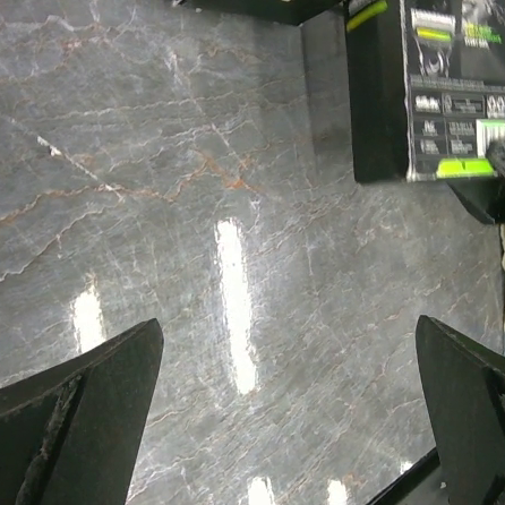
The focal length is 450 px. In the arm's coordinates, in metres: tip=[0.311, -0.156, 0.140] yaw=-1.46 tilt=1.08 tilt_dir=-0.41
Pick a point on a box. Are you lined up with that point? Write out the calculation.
Box: pixel (428, 61)
Where the gripper would land if lowered straight down: (129, 306)
Error right in the picture ≈ 0.136 m
Error up in the picture ≈ 0.142 m
Picture right, in the arm's axes = (cos(yaw), sin(yaw)) = (cos(-1.46), sin(-1.46)) = (0.111, -0.994)
Picture up, in the arm's axes = (-sin(yaw), cos(yaw)) = (0.994, 0.111)
Move = error right × picture right + error up × picture up = 0.136 × (0.111, -0.994) + 0.142 × (0.994, 0.111) = (0.156, -0.119) m
Target = tip + move = (0.311, -0.156) + (0.156, -0.119) = (0.467, -0.275) m
Length of the move = √(0.156² + (-0.119)²) = 0.196 m
Lined up (within 0.02 m)? 0.196 ≥ 0.02, so no
